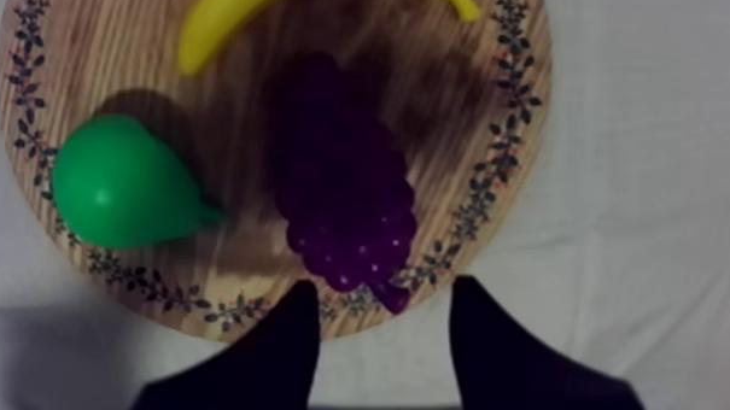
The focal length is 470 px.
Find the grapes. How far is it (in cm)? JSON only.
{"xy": [340, 187], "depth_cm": 19.9}
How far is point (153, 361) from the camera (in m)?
0.25
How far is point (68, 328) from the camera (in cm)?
23.3
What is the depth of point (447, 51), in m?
0.23
